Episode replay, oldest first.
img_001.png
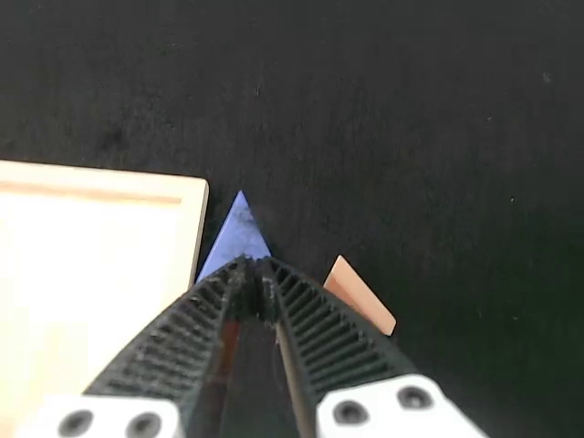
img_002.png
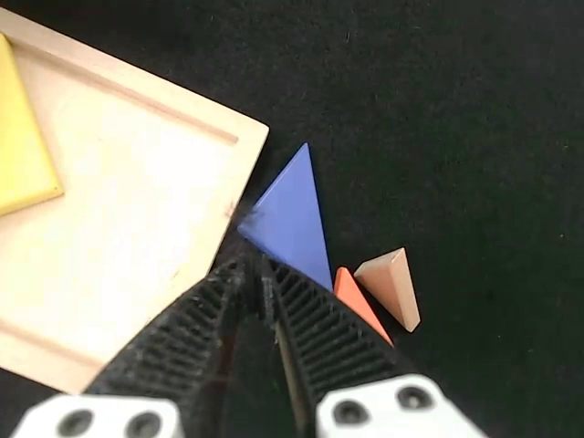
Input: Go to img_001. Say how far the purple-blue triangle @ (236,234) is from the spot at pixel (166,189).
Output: 4.1 centimetres
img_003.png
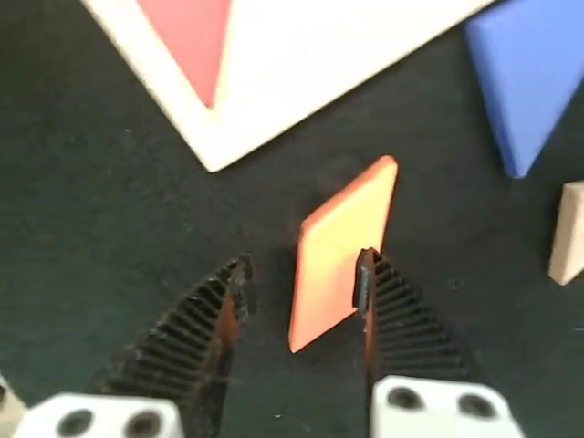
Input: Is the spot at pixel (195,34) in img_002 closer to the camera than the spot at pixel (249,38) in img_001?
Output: yes
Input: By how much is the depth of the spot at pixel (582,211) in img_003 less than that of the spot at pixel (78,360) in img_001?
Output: 3.9 centimetres
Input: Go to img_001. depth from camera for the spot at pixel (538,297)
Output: 18.7 centimetres
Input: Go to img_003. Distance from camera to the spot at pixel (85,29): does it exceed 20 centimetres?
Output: no
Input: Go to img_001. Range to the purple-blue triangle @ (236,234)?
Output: 18.3 centimetres
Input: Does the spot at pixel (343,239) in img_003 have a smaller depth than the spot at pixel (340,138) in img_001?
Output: yes
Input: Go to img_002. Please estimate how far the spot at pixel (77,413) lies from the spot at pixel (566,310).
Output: 20.6 centimetres
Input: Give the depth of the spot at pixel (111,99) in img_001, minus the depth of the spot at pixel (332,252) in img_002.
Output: 4.2 centimetres
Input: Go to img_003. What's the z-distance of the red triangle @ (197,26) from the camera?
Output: 10.5 centimetres
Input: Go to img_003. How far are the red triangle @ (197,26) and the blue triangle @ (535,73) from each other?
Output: 9.1 centimetres
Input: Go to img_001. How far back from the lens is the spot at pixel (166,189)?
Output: 19.3 centimetres
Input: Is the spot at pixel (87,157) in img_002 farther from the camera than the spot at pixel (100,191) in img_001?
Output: no
